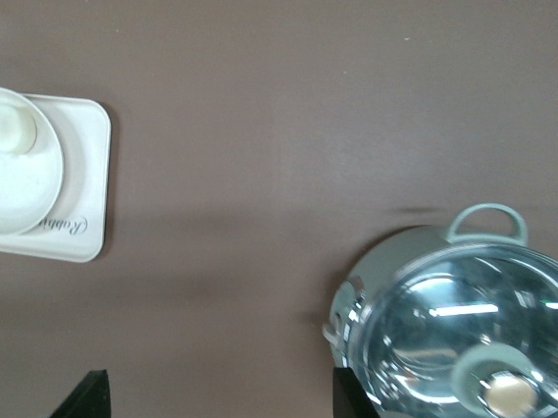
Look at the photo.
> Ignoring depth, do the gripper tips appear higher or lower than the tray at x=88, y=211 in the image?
Lower
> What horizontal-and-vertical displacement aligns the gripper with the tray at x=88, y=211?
Left by 8.0 inches; up by 2.1 inches
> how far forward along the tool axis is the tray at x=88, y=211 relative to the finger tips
14.6 inches
